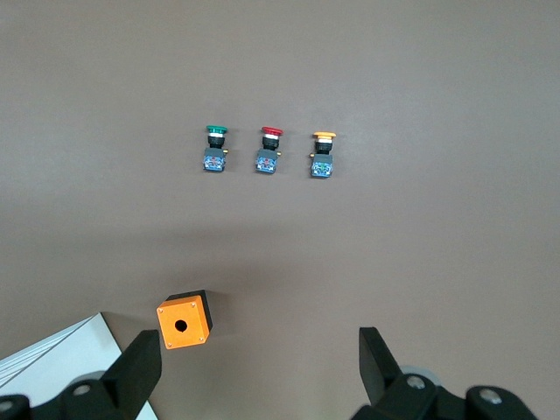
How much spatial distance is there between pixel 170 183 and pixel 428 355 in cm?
59.3

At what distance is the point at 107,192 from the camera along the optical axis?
0.636 metres

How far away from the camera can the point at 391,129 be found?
606 millimetres

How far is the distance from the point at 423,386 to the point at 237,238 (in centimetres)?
55.0

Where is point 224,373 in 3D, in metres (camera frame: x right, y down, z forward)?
(-0.114, 0.321, 0.668)

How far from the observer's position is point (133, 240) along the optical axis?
0.644 meters

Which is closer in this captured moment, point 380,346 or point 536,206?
point 380,346

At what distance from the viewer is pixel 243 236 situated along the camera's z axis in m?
0.636

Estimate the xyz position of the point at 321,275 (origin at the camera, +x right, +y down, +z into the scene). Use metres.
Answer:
(0.074, 0.120, 0.639)

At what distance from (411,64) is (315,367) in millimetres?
591

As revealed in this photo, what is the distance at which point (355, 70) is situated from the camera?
596 millimetres

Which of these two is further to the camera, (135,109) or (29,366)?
(135,109)

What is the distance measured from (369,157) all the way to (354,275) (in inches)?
8.70

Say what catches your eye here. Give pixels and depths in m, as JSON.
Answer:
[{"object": "orange box", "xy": [185, 318], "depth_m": 0.590}]

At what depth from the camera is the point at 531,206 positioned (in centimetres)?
61.1

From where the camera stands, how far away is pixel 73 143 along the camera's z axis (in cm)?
62.8

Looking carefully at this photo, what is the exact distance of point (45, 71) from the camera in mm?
614

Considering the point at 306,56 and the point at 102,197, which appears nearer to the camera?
the point at 306,56
